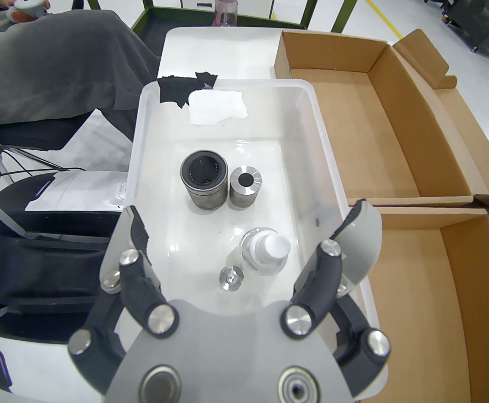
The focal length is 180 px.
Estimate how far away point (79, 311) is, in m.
0.472
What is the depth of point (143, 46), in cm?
40.3
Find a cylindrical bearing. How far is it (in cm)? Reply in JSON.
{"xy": [204, 170], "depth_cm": 22.5}
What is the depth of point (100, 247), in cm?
52.4
